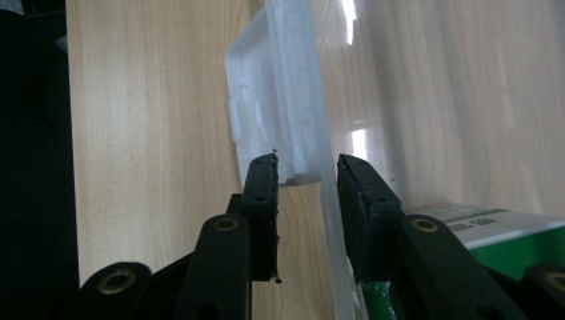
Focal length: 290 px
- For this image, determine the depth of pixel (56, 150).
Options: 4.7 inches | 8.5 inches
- 8.5 inches
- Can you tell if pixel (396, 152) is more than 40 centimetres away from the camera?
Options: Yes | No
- No
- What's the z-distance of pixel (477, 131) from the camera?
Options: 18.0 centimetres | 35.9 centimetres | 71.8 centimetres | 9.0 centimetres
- 18.0 centimetres
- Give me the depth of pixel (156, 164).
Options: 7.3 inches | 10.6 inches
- 7.3 inches
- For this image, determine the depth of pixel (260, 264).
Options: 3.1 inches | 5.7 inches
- 3.1 inches
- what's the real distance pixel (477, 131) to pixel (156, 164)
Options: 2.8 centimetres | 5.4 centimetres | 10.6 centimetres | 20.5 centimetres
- 20.5 centimetres
